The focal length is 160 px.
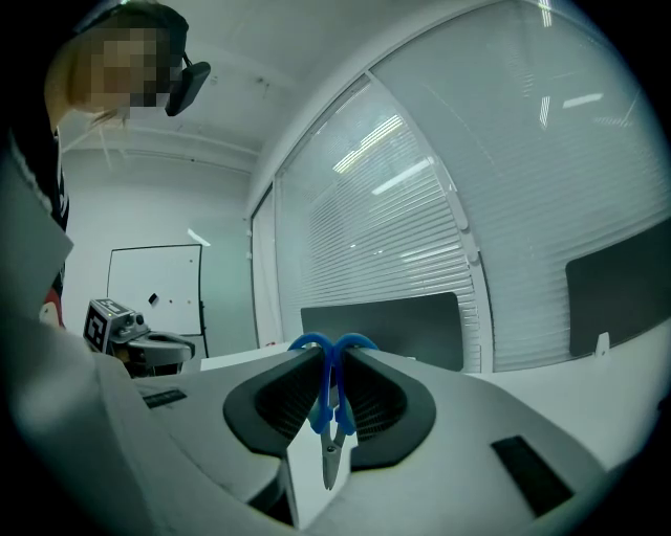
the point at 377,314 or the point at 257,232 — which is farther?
the point at 257,232

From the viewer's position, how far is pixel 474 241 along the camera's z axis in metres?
0.352

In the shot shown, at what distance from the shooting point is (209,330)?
1.492 meters

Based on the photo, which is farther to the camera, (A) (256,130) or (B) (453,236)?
(A) (256,130)

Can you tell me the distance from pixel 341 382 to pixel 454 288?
458mm

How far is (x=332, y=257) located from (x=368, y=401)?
0.744 m

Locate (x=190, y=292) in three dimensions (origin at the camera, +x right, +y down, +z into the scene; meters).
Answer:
(-1.363, 0.239, 1.168)

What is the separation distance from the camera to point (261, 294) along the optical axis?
5.841 feet

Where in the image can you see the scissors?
(330, 403)

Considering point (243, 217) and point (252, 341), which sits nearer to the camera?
point (252, 341)

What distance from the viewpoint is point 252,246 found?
204.5 cm

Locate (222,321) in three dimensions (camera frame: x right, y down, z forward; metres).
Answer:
(-1.352, 0.658, 1.610)

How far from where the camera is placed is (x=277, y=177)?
1.433 metres

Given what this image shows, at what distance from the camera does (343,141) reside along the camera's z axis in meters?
0.773

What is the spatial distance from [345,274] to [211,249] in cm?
192.2

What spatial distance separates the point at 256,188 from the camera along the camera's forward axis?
1866 millimetres

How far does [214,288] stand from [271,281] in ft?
2.676

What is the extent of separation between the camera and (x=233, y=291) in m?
1.774
